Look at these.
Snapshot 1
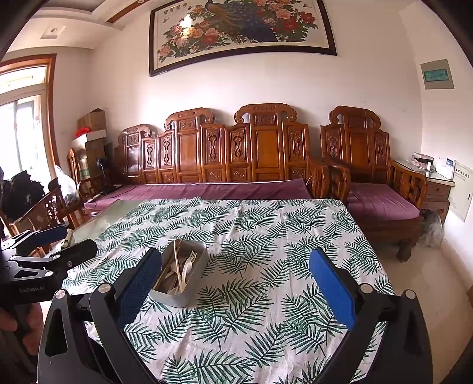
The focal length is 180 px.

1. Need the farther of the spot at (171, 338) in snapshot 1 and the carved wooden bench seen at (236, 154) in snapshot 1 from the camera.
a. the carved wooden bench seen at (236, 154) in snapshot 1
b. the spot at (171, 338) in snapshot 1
a
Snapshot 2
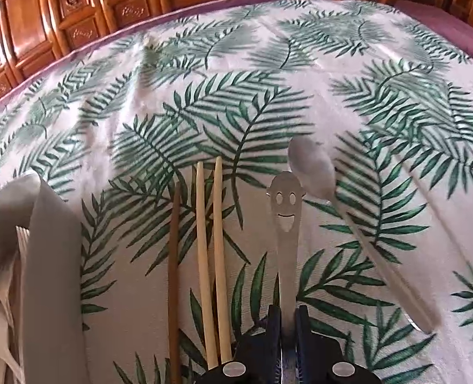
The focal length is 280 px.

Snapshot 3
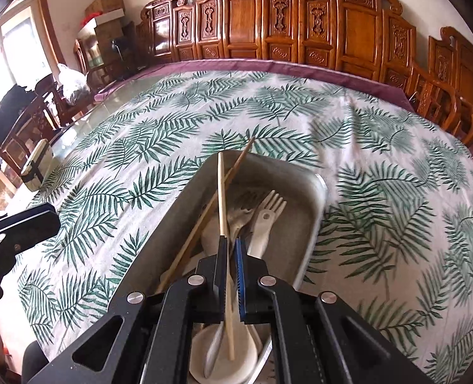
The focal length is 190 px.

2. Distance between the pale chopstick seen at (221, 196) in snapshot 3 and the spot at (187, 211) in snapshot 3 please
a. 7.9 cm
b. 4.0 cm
b
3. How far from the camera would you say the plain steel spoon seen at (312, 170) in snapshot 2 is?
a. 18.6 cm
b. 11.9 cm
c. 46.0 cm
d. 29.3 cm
a
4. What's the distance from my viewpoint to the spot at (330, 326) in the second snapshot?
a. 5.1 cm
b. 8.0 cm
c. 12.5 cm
c
